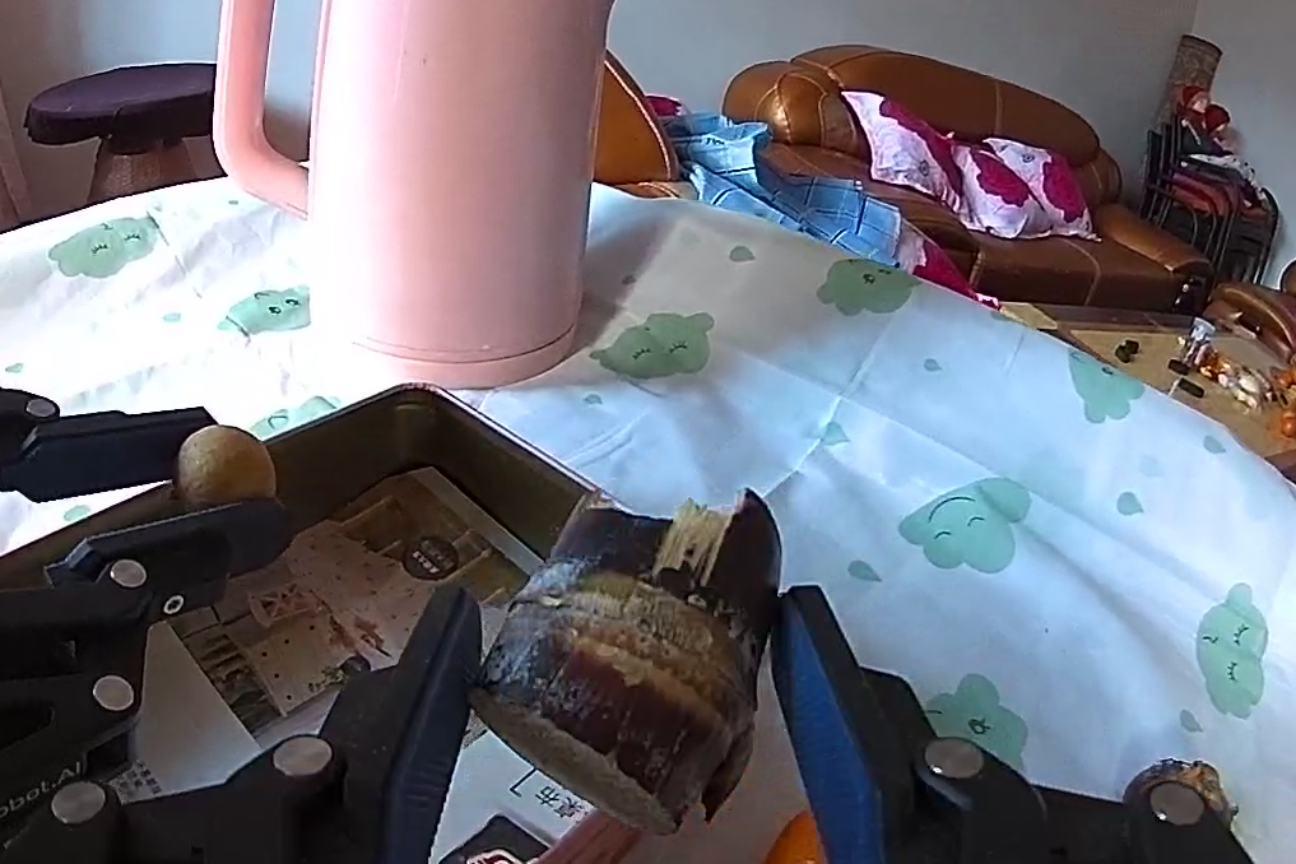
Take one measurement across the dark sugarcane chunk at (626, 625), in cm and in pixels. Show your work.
Real size ≈ 3.6 cm
Endpoints: (533, 577), (756, 693)
Size in pixels = √((756 - 533)² + (693 - 577)²) = 251 px
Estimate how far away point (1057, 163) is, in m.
2.650
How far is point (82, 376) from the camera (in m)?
0.300
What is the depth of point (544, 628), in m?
0.102
